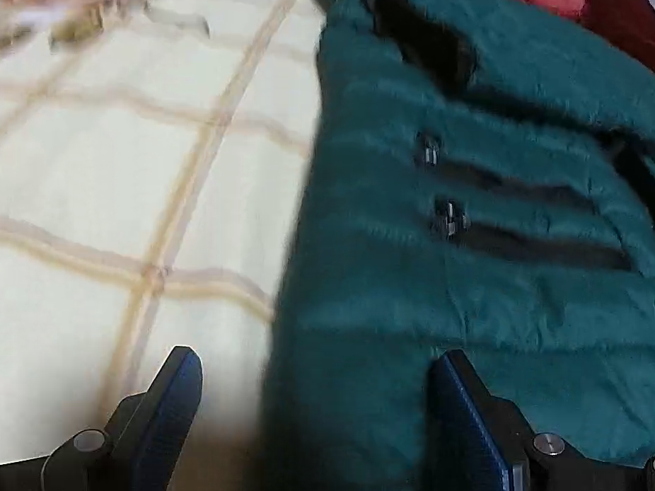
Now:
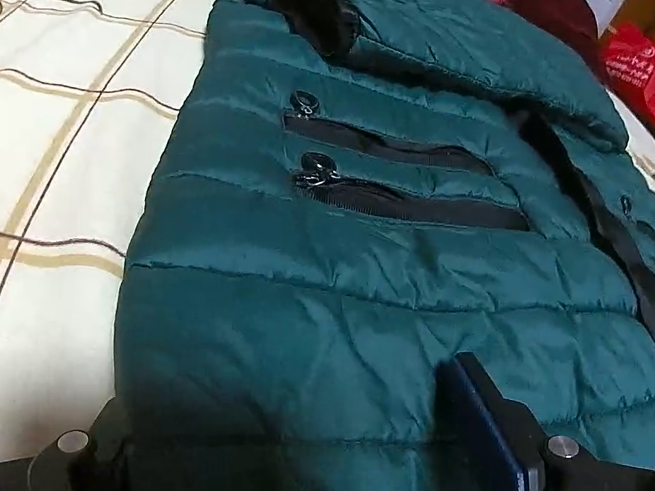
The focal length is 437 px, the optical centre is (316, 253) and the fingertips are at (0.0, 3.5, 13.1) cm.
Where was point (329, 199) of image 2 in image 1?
[461, 244]
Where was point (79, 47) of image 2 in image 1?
[193, 70]
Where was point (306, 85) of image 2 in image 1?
[429, 122]
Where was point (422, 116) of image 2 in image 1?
[532, 153]
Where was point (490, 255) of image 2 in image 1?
[601, 298]
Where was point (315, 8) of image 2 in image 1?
[430, 42]
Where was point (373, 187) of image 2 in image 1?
[497, 232]
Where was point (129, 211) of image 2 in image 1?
[270, 247]
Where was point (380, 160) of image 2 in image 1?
[500, 201]
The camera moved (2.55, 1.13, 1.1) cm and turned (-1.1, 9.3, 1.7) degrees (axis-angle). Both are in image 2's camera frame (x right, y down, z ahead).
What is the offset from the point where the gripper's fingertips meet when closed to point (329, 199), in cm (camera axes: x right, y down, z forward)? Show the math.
Match in image 1: (461, 244)
Lens distortion: too large to triangulate
Depth by eye ≈ 15.5 cm
Right of the camera = (x − centre x) × depth ÷ focal length = (329 − 316) × 15.5 ÷ 437 = 0.5 cm
Down from the camera = (y − centre y) × depth ÷ focal length = (199 − 253) × 15.5 ÷ 437 = -1.9 cm
From the fingertips = (right, down, depth) − fingertips = (0.5, -1.9, 15.5) − (0.0, 3.5, 13.1) = (0.5, -5.4, 2.4) cm
If I closed now, would that point be between the fingertips? no
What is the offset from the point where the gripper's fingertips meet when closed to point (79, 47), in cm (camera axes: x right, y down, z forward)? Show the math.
Match in image 1: (193, 70)
Lens distortion: too large to triangulate
Depth by eye ≈ 20.7 cm
Right of the camera ≈ -13.8 cm
Down from the camera ≈ -12.1 cm
From the fingertips = (right, down, depth) − fingertips = (-13.8, -12.1, 20.7) − (0.0, 3.5, 13.1) = (-13.8, -15.6, 7.6) cm
If I closed now, would that point be between the fingertips? no
